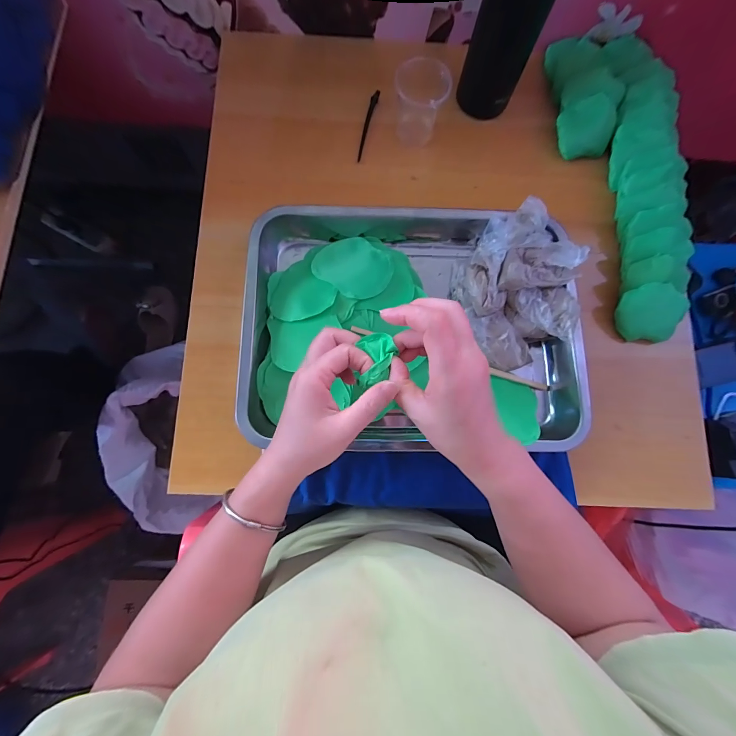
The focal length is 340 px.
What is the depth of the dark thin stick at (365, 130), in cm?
43.9
